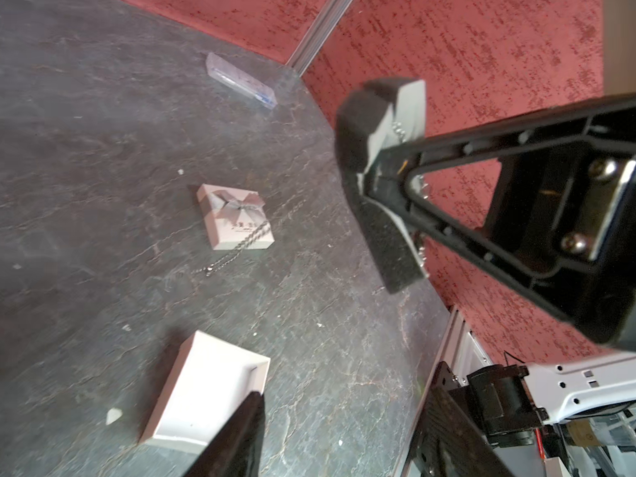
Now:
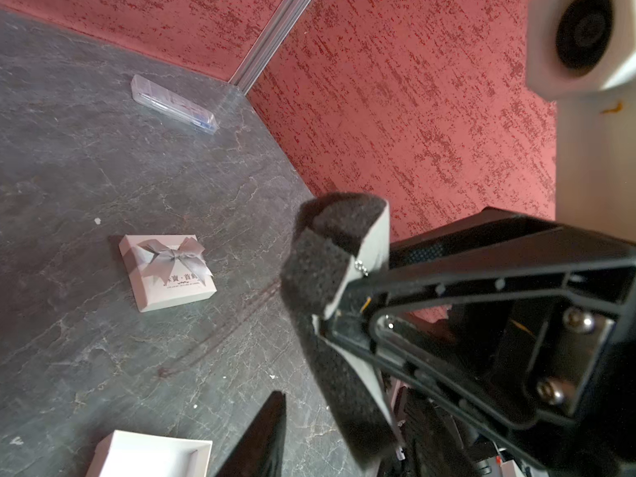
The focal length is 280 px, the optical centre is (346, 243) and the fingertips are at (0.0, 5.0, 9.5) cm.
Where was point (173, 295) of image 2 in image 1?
[239, 238]
